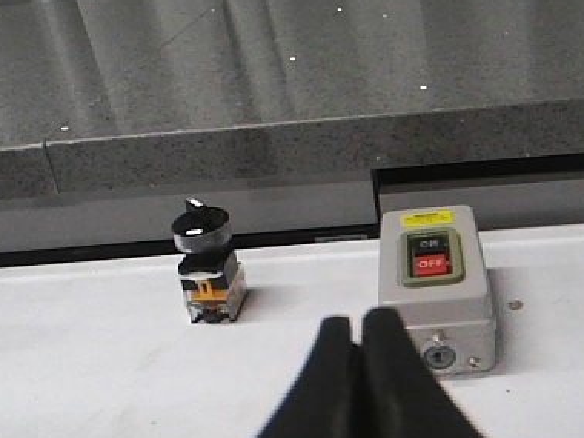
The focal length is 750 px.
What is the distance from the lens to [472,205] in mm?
526

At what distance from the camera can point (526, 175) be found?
1.680 ft

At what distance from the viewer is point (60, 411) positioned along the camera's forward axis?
1.416ft

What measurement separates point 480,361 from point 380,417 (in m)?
0.321

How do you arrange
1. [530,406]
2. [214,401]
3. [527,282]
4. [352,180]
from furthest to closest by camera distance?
[352,180], [527,282], [214,401], [530,406]

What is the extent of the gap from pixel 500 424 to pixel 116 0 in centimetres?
89.9

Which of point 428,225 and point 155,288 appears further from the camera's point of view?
point 155,288

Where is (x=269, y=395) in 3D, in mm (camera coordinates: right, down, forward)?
(-11, 93, 414)

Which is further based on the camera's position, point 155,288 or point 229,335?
point 155,288

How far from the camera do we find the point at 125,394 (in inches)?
17.13

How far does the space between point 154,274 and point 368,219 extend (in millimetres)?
157

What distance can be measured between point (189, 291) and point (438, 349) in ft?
0.533

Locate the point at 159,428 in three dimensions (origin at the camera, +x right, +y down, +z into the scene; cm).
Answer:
(-6.7, 10.6, 40.6)

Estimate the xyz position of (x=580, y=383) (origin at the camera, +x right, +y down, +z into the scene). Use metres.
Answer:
(0.144, 0.082, 0.377)

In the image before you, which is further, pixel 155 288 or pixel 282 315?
pixel 155 288

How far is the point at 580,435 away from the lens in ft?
1.142

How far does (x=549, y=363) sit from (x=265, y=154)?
230mm

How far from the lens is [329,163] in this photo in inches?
20.26

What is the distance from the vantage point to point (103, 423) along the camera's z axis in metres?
0.417

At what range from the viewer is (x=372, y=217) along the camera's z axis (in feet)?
1.795

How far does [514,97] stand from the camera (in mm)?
486

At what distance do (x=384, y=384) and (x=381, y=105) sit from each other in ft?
1.435

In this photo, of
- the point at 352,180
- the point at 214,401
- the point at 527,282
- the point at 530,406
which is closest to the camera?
the point at 530,406
